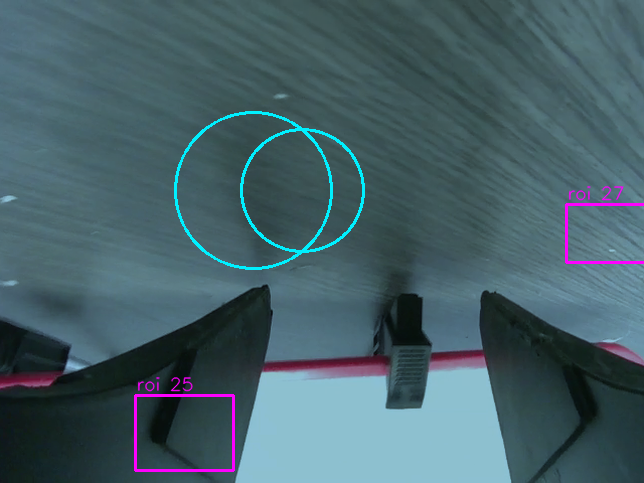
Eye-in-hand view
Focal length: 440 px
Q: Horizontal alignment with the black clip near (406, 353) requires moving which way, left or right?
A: right
